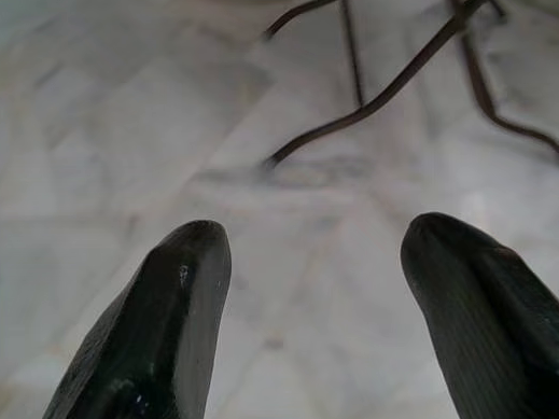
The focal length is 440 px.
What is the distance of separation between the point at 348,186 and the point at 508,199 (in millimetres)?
330

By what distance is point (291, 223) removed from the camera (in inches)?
35.05

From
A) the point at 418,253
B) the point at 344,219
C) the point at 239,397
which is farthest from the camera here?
the point at 344,219

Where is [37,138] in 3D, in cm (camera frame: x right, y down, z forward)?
(-56.4, -16.5, 102.2)

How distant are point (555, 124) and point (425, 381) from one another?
66.1 cm

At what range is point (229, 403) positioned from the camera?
735 mm

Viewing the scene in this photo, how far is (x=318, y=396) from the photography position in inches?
28.93

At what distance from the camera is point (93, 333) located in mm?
63

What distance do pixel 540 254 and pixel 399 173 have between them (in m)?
0.313

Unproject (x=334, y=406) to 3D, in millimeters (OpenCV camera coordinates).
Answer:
(91, 327, 725)

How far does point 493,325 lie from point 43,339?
93.1 centimetres

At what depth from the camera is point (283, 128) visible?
100.6cm

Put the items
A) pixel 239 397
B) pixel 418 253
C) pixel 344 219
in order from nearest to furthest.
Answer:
1. pixel 418 253
2. pixel 239 397
3. pixel 344 219

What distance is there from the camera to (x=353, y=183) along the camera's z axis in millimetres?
926

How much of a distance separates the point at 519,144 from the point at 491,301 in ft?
3.388

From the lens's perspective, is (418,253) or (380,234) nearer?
(418,253)

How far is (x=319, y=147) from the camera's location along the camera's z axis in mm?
975

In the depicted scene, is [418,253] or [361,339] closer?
[418,253]

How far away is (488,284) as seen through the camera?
6.8cm

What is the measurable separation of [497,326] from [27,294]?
967 mm

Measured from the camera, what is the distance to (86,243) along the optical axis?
0.894 metres

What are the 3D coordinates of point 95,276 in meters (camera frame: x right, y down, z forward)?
(-0.362, 0.132, 0.866)

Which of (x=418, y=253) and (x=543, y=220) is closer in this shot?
(x=418, y=253)
